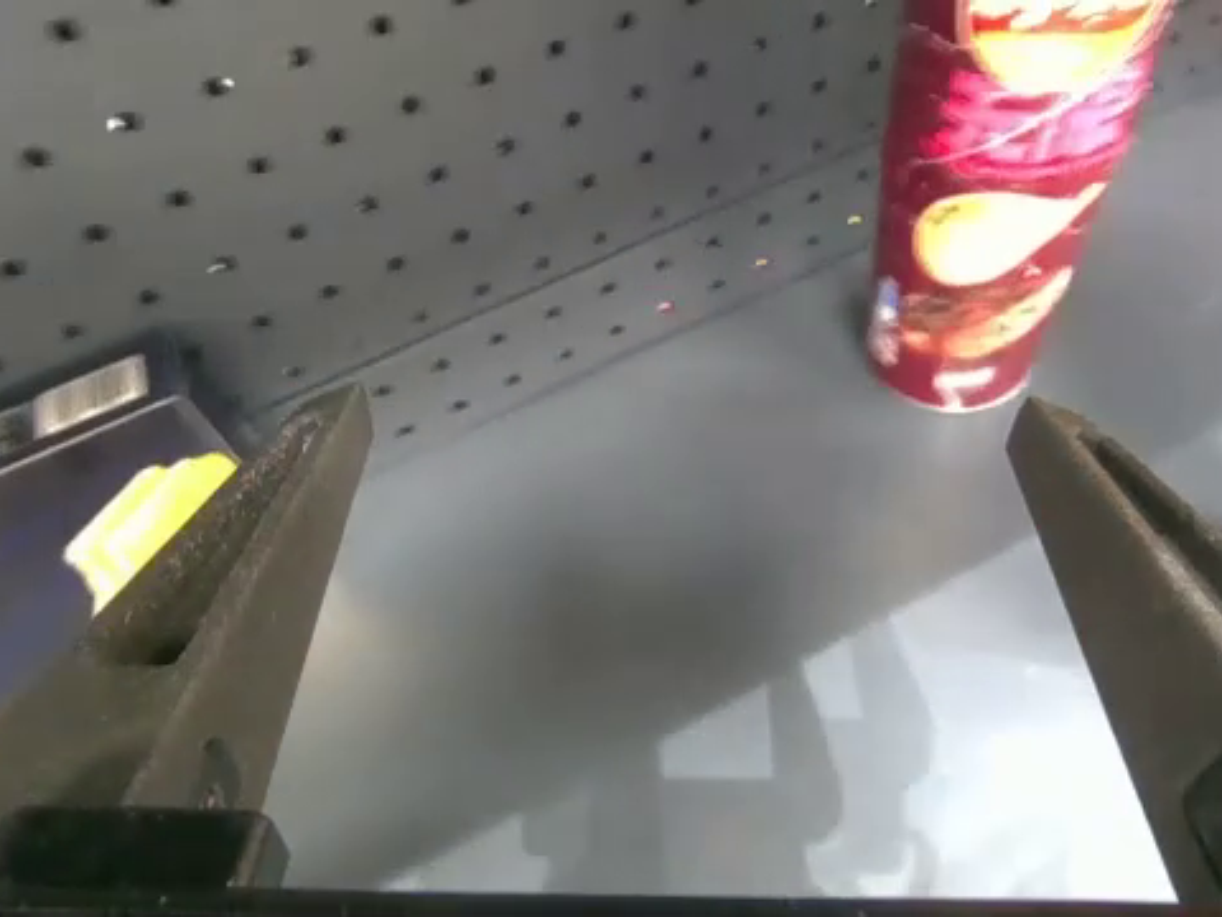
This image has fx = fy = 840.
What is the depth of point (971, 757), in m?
0.255
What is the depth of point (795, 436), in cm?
33.3
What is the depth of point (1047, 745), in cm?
25.4
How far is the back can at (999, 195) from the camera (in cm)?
25.3
